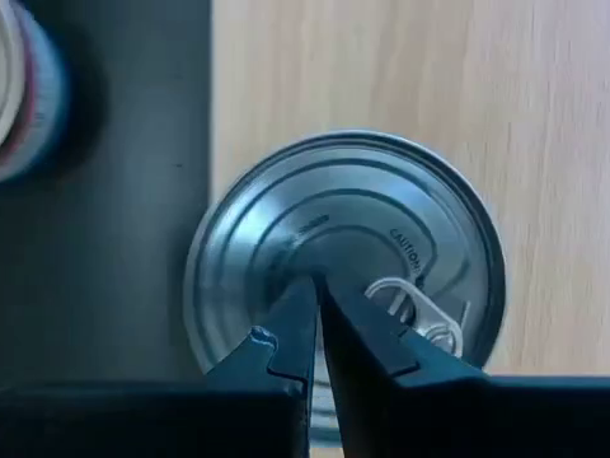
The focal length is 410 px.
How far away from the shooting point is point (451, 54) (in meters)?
0.157

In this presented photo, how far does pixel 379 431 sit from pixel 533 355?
13.0 cm

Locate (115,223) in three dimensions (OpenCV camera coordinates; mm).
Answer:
(-91, -3, 192)

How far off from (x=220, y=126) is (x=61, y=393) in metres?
0.130

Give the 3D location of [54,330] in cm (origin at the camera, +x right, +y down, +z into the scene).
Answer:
(-12.3, 5.0, 19.5)

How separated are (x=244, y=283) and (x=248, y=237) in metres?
0.015

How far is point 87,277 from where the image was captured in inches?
7.64

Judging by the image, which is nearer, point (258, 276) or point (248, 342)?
point (248, 342)

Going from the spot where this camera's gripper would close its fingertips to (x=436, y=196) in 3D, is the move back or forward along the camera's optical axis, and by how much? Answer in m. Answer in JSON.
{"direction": "forward", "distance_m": 0.024}

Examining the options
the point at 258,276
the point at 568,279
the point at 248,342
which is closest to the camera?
the point at 248,342

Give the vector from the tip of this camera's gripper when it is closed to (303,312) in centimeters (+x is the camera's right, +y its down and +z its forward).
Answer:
(-0.6, -0.2, -2.8)

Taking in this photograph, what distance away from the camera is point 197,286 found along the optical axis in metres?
0.133

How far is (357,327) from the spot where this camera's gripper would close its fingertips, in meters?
0.035

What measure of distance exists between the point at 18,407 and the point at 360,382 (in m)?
0.052

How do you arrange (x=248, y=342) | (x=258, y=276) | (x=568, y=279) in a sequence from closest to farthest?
(x=248, y=342) < (x=258, y=276) < (x=568, y=279)

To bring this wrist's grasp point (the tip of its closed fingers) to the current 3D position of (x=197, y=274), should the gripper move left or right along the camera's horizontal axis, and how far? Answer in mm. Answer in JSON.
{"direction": "left", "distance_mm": 41}

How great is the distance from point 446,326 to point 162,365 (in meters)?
0.139

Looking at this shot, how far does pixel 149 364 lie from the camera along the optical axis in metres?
0.199

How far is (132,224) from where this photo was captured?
0.192 metres

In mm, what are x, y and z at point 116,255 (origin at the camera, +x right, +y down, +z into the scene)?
(-91, 12, 193)

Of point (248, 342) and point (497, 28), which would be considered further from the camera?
point (497, 28)

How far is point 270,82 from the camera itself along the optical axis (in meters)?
0.152

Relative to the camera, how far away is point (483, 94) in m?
0.159

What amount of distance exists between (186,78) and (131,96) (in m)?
0.027

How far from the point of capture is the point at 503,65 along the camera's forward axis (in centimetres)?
15.8

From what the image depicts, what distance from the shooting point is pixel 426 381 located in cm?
5.8

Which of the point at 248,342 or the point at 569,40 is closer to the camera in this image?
the point at 248,342
